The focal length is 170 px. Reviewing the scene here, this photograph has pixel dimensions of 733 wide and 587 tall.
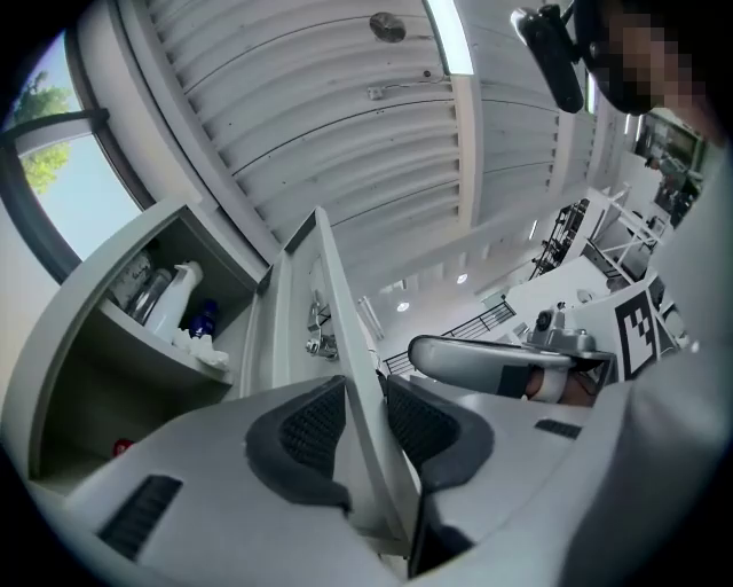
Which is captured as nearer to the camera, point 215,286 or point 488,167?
point 215,286

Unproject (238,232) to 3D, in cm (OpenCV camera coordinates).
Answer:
(-89.6, -42.7, 101.7)

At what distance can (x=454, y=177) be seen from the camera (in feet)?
4.414

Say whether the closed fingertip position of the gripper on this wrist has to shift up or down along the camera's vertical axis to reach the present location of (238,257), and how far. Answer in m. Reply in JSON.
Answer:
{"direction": "up", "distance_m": 0.134}

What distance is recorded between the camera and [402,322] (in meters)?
6.493

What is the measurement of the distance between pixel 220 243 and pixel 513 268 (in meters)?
7.911

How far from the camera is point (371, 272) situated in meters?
1.643

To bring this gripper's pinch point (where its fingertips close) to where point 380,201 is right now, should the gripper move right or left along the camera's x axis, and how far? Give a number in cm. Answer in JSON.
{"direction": "right", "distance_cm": 11.0}

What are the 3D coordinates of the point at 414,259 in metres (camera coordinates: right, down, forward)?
(0.448, -0.317, 1.599)

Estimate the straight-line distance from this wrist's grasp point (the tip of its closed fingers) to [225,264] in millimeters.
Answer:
393

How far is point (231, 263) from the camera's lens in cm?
31.9

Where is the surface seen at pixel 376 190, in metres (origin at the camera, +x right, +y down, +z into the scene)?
(0.076, -0.834, 1.294)

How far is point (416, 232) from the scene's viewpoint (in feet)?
5.532

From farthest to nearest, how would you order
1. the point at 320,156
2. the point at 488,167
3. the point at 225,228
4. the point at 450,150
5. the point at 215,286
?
the point at 488,167, the point at 450,150, the point at 320,156, the point at 225,228, the point at 215,286

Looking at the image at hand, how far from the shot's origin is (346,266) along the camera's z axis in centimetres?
174.6

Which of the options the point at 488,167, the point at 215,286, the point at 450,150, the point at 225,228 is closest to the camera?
the point at 215,286

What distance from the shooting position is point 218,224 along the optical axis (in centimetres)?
82.3

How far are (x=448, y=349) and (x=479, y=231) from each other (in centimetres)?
198.6

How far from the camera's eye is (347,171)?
113.0 cm

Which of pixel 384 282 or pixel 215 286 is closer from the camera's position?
pixel 215 286

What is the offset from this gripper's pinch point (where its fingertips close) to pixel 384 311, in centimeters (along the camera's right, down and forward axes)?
(64.6, 63.6, 635.3)

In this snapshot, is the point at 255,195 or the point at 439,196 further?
the point at 439,196

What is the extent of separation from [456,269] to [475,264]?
886 mm

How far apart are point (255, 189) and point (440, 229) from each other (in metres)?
1.720

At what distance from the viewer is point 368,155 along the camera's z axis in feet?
3.545

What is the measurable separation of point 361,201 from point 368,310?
463.6 centimetres

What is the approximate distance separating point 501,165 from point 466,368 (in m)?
2.333
